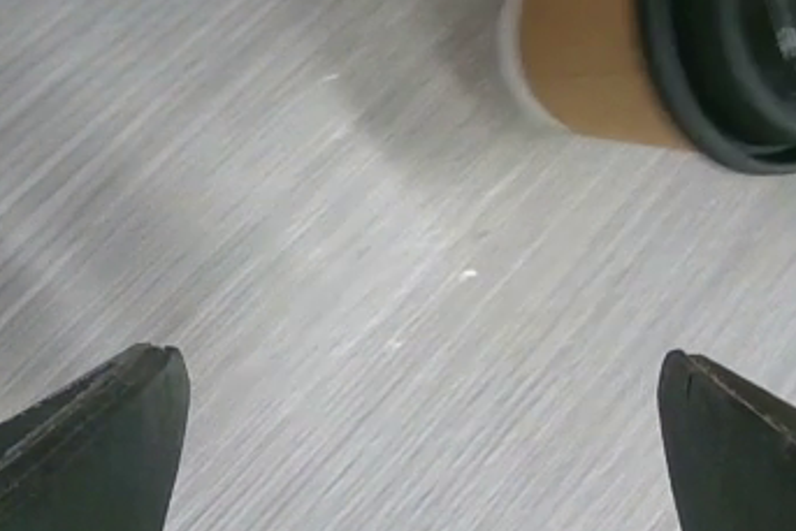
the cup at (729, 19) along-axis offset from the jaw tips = 0.096m
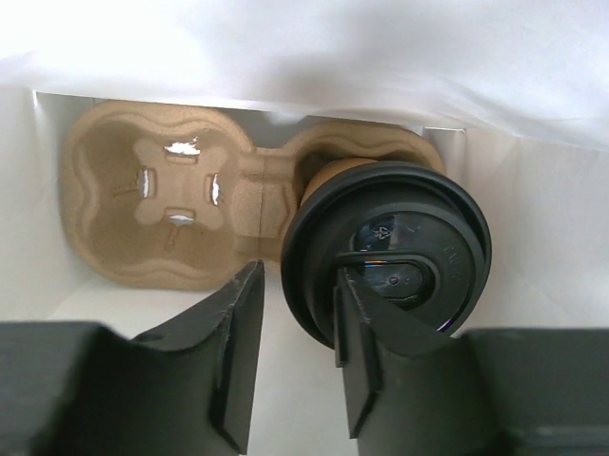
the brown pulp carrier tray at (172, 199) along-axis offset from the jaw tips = 0.089m
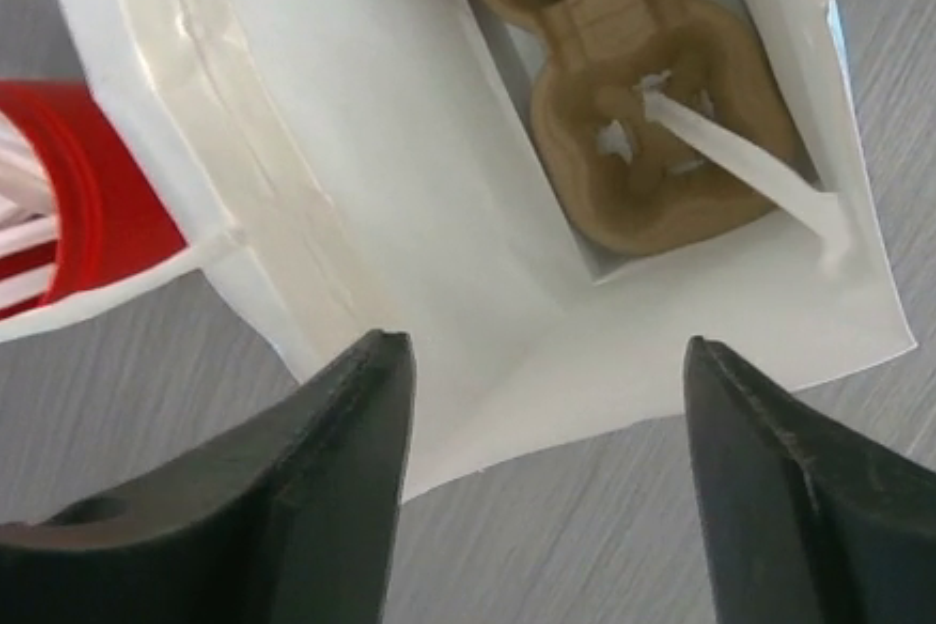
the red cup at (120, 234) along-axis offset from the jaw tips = 0.145m
